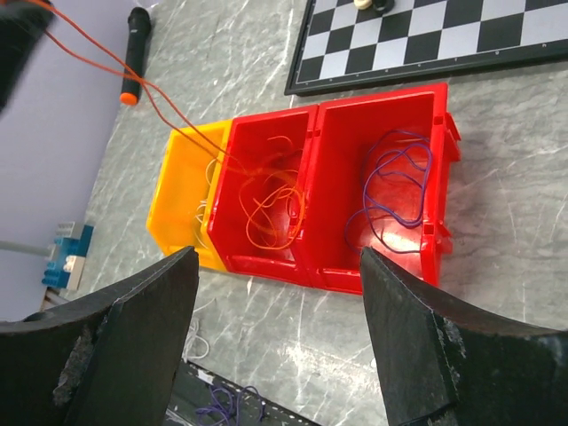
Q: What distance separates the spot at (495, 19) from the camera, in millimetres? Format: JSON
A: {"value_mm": 330}
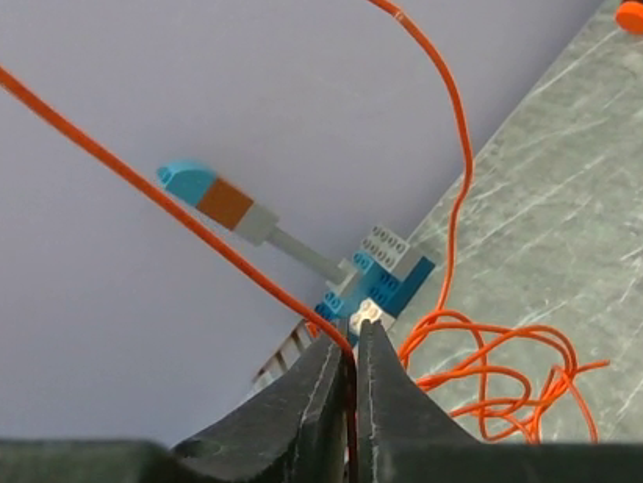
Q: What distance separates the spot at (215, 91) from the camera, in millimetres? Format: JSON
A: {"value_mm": 550}
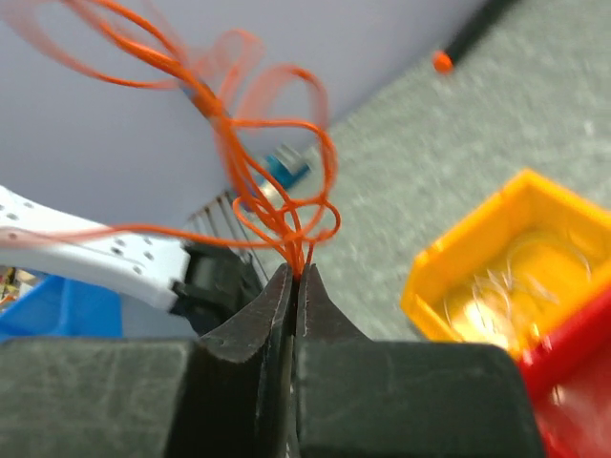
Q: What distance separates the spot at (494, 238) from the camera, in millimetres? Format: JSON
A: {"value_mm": 384}
